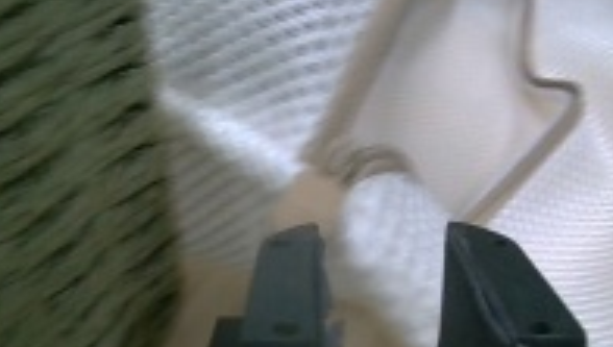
**Camera distance of point (51, 342)?**
The camera is 5.1 inches from point (51, 342).

**How much distance separates the camera from point (70, 54)?**
It's about 4.5 inches away.

**Estimate how far from the lens point (236, 76) is.**
6.6 inches.

**Checking: how far is point (107, 198) from my camera right now?**
Estimated at 5.3 inches.

**depth of point (279, 142)**
Maybe 6.2 inches.

**Calculate the distance from point (70, 54) to point (107, 198).**
Best guess: 1.3 inches.

